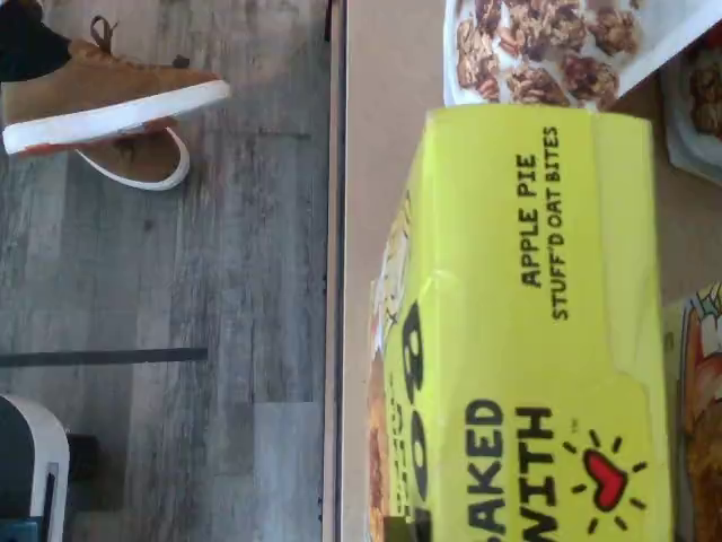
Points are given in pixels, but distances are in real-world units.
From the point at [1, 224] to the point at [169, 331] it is 304 millimetres.
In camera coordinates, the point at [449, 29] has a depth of 297 millimetres.
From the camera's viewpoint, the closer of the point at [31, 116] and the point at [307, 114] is the point at [31, 116].
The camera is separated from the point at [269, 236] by 1057 millimetres.
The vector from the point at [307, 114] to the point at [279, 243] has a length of 226 millimetres.
